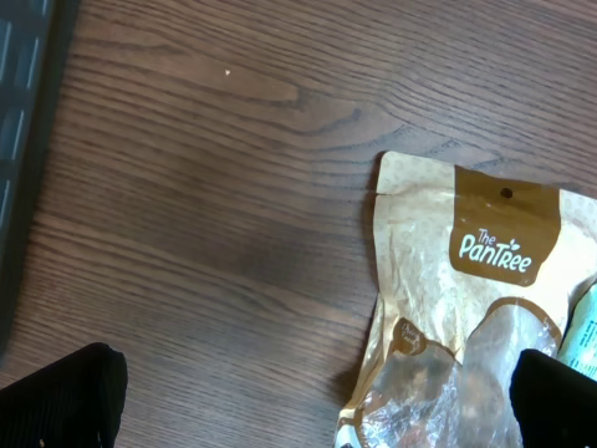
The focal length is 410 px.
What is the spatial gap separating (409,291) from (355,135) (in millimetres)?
100

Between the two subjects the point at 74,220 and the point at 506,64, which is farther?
the point at 74,220

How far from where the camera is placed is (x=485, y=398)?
0.235 meters

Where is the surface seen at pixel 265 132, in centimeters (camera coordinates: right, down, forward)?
(-2.0, -5.6, 24.9)

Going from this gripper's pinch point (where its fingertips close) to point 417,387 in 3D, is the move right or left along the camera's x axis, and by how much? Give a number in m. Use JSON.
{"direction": "right", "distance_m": 0.065}

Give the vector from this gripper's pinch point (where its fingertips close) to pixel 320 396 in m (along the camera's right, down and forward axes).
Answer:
(0.012, 0.082, 0.177)

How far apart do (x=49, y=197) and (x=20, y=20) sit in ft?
0.361

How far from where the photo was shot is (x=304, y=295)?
26.3 centimetres

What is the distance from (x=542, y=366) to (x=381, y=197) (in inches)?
6.13

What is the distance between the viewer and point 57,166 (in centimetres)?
25.6

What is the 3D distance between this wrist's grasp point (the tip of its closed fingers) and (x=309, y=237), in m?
0.164

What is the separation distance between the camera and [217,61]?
9.64 inches

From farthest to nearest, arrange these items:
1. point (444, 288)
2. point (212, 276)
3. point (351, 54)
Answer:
point (212, 276)
point (351, 54)
point (444, 288)

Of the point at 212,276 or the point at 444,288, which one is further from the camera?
the point at 212,276

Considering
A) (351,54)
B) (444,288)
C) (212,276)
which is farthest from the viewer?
(212,276)

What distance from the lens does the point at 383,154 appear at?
0.771ft

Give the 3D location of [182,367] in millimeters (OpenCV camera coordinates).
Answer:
(-78, 96, 272)

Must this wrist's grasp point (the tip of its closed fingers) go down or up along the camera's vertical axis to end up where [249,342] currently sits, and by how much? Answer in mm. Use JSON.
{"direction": "down", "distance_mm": 45}

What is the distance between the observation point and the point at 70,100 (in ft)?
0.822

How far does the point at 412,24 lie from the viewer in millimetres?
238

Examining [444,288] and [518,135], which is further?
[518,135]

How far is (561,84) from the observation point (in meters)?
0.239

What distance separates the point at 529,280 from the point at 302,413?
170mm

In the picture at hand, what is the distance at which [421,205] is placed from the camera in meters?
0.222

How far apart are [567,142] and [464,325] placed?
0.435 ft

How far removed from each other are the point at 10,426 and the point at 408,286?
0.194 meters

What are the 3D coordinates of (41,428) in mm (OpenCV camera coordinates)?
(-45, 36, 73)
